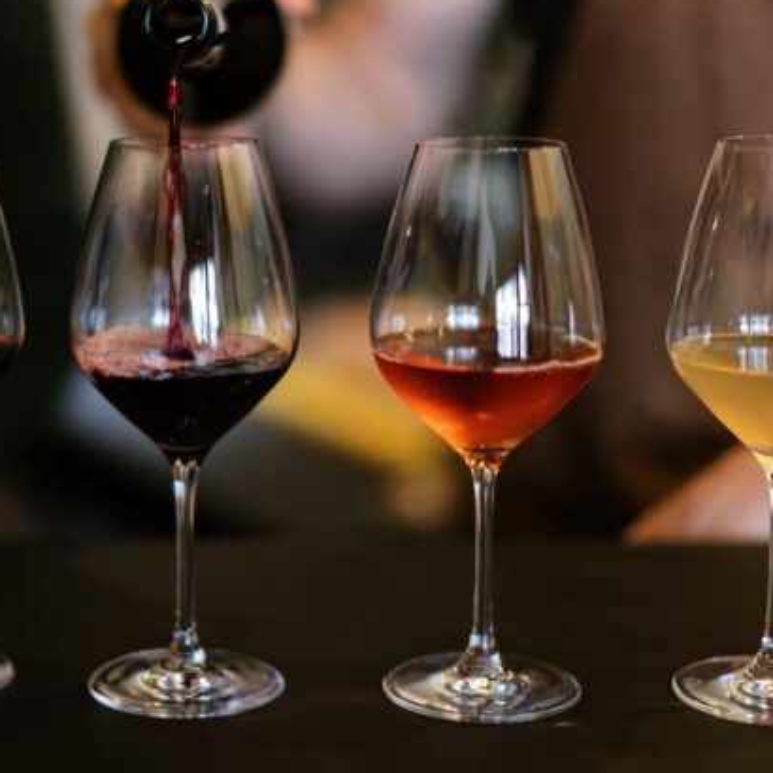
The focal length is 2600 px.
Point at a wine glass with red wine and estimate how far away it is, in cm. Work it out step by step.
Position in the image: (485, 364)
Opposite edges: (479, 721), (491, 138)
Size in the image = sqrt((491 - 479)^2 + (721 - 138)^2) = 583 px
Actual size: about 21.8 cm
Depth = focal length * actual size / size in the image = 2600 * 21.8 / 583 = 97.2 cm
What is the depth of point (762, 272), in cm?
97.5
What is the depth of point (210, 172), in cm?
97.1
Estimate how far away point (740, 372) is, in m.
0.976
